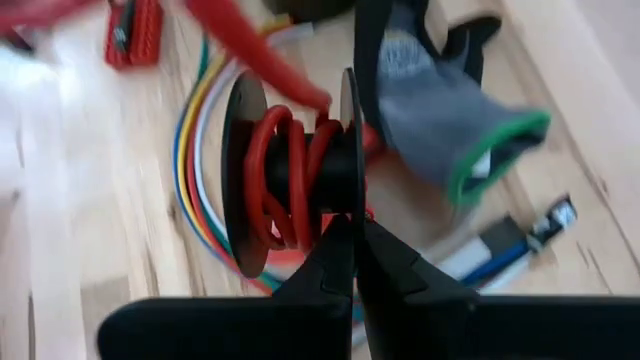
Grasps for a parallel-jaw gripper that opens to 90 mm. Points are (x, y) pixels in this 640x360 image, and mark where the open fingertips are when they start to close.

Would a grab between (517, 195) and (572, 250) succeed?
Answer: Yes

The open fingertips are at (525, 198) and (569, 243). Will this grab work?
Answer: Yes

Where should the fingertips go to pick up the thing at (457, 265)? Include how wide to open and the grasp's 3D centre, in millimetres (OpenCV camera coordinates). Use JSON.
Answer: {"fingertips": [[461, 287], [549, 186]], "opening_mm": 90, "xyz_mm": [125, 39, 214]}

